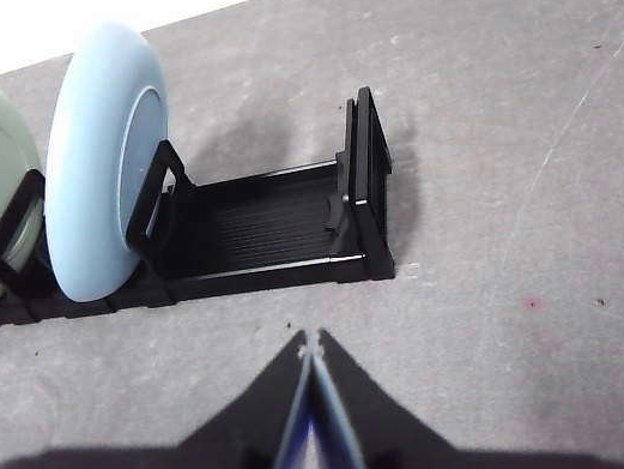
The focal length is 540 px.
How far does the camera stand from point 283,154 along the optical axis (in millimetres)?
512

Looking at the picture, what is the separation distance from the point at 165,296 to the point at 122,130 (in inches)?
5.60

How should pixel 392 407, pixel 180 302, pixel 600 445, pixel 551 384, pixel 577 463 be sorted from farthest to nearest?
pixel 180 302, pixel 551 384, pixel 600 445, pixel 392 407, pixel 577 463

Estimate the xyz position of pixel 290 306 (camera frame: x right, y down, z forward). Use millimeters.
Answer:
(-16, 52, 391)

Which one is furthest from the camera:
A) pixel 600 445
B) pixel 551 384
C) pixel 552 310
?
pixel 552 310

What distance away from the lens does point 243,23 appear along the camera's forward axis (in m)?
0.717

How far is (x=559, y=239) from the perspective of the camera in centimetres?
35.3

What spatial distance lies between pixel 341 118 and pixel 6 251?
314 millimetres

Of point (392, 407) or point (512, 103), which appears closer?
point (392, 407)

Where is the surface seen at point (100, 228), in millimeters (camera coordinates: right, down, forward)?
(-131, -4, 335)

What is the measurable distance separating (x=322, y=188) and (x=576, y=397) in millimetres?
245

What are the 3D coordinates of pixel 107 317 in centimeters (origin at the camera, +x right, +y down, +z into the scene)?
(-16.8, 6.8, 44.3)

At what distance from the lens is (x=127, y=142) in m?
0.344

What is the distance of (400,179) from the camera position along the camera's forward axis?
43.7 cm

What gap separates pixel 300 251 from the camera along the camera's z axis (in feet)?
1.363

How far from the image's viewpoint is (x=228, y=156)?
1.762ft

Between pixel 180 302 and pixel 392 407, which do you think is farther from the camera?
pixel 180 302

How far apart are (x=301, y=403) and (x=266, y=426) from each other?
19mm

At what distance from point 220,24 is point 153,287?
456mm

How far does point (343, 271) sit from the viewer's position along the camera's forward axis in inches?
15.01

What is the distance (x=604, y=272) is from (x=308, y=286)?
19.3 centimetres

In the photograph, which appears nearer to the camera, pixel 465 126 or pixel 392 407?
pixel 392 407

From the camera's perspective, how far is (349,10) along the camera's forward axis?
64.7 cm
